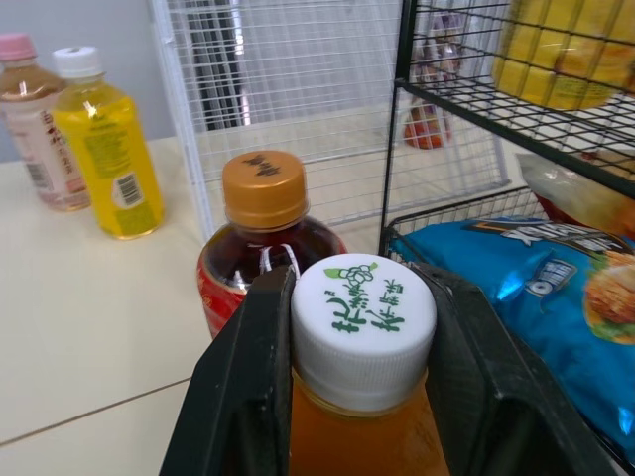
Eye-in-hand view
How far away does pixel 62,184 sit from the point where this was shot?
~377 mm
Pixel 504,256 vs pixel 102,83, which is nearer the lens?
pixel 504,256
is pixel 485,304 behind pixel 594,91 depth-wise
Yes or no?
no
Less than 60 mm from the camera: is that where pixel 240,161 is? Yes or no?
no
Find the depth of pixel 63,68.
~281 mm
